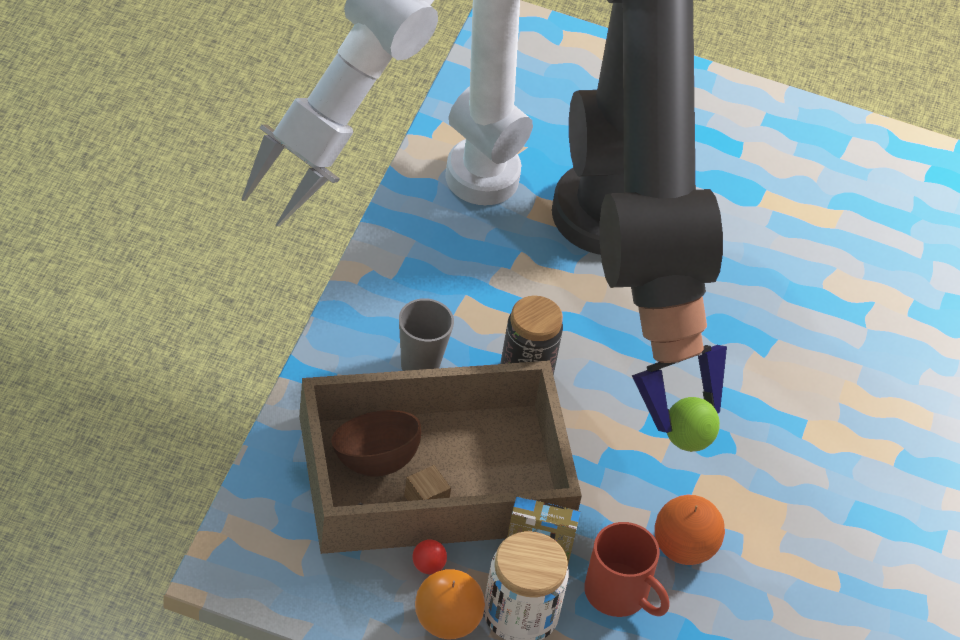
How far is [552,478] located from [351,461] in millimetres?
248

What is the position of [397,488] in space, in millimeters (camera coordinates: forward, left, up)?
(2991, 98, -199)

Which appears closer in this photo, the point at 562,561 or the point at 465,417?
the point at 562,561

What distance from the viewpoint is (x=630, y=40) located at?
2915 mm

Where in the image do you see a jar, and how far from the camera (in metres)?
(526, 587), 2.794 metres

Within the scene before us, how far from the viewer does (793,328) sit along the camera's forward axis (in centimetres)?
321.7

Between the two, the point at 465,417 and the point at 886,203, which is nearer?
the point at 465,417

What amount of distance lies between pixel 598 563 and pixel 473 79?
660mm

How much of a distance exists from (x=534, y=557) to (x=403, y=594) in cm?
17.6

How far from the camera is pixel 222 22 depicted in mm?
4592

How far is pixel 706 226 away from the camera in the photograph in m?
2.84

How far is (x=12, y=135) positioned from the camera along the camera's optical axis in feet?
14.32

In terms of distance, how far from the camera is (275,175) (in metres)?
4.37

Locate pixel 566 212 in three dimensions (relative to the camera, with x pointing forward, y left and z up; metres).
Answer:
(3.256, -0.111, 0.138)

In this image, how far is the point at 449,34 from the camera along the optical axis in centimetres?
463.3

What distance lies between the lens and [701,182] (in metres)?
3.36

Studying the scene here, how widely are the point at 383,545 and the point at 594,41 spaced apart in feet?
2.99

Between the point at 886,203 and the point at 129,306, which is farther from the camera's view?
the point at 129,306
